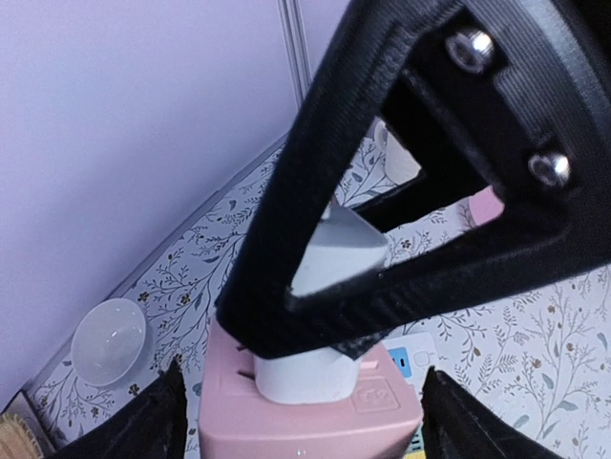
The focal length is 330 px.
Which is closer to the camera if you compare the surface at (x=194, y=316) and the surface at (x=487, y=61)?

The surface at (x=487, y=61).

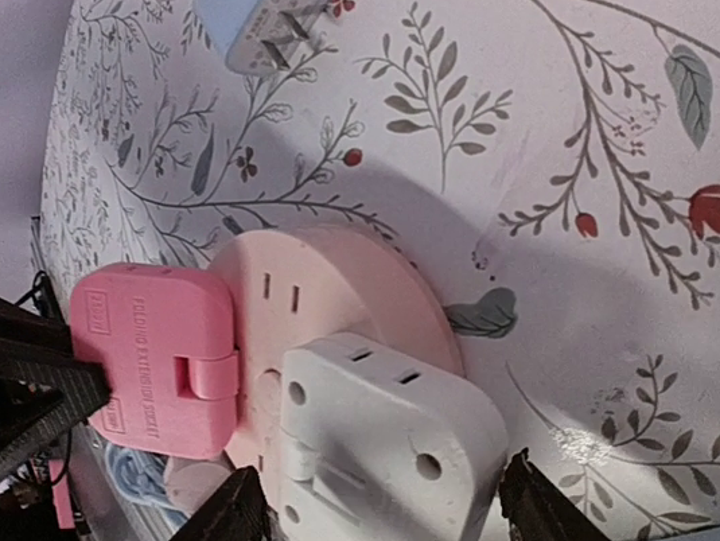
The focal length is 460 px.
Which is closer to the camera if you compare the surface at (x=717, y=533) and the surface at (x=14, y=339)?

The surface at (x=717, y=533).

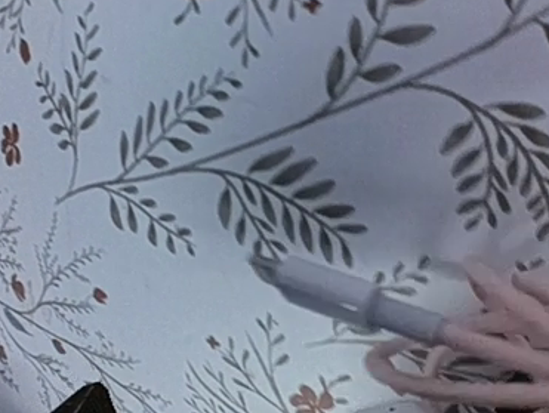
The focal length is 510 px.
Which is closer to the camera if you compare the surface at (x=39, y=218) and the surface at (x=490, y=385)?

The surface at (x=490, y=385).

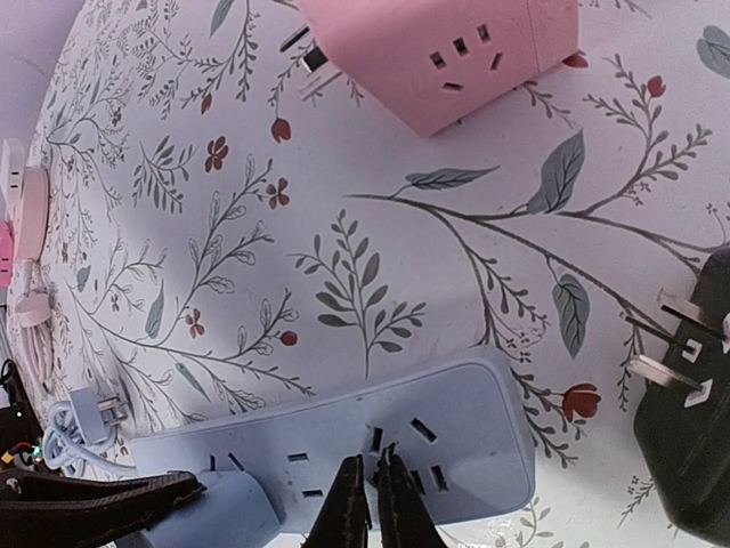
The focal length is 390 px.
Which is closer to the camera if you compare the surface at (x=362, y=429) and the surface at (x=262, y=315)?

The surface at (x=362, y=429).

